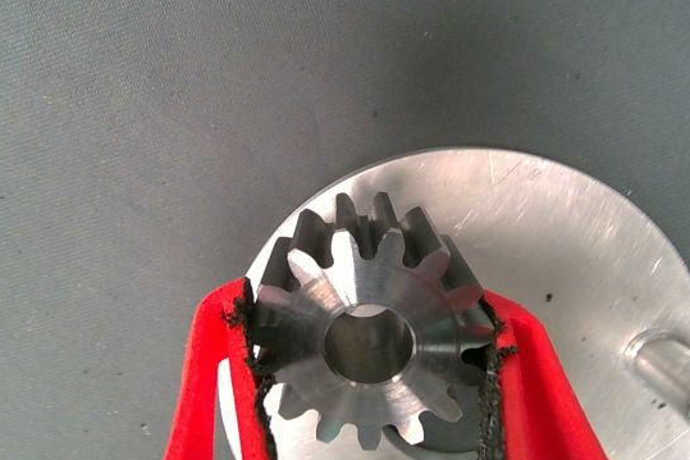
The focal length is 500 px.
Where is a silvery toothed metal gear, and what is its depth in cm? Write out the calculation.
Location: (368, 317)
Edge pixels: (257, 293), (476, 348)
Apparent size = √((476 − 257)² + (348 − 293)²) = 226 px
Actual size ≈ 3.8 cm
Distance = focal length × actual size ÷ apparent size = 500 × 3.8 ÷ 226 = 8.4 cm
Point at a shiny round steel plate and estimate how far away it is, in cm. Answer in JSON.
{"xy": [549, 238], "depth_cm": 12.9}
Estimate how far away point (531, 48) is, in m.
0.13
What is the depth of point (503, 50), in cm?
12.7
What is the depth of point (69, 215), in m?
0.14
